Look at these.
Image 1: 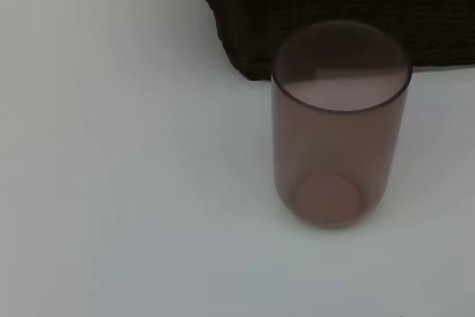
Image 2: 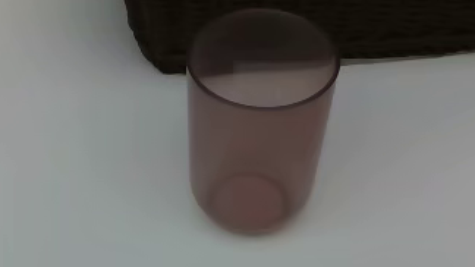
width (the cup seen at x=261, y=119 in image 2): 6.1 cm.
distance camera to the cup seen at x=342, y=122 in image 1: 36.8 cm.
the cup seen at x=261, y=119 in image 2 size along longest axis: 10.5 cm.
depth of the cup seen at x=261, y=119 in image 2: 36.9 cm.
